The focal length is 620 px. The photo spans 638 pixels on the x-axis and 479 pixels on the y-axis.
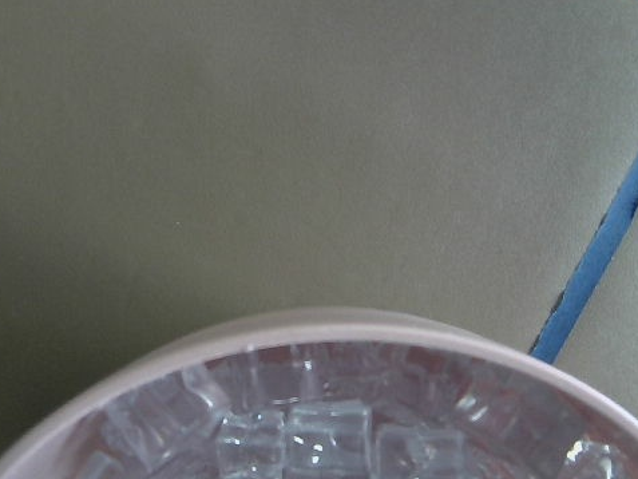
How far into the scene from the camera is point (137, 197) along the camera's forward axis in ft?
0.710

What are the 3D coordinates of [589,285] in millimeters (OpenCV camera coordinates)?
(100, 17, 233)

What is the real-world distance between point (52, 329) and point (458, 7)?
0.600ft

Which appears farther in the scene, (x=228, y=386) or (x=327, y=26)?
(x=327, y=26)

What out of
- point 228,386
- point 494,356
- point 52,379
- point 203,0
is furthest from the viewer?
point 52,379

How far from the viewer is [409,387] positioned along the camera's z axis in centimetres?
17.7

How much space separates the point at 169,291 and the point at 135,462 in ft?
0.202

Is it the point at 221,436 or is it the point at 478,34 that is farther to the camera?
the point at 478,34

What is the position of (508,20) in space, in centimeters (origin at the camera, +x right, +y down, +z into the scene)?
(6.5, -7.5, 21.3)

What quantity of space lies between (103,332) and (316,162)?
0.099 meters

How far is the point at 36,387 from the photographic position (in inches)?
8.92

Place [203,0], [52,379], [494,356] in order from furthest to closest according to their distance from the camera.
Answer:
[52,379]
[203,0]
[494,356]

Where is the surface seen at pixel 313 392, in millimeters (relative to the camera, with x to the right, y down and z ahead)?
(-2, 43, 175)

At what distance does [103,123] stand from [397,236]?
0.363 ft

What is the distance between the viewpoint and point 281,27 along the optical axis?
0.209 meters

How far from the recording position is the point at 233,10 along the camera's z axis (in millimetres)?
207

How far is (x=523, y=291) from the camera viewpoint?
0.232 meters

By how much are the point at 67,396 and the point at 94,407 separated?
116 mm

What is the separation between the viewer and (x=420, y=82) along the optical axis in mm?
215

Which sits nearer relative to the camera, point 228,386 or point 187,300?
point 228,386

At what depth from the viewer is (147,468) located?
17.9cm

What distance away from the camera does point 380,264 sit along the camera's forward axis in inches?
8.91

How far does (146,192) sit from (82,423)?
81 millimetres
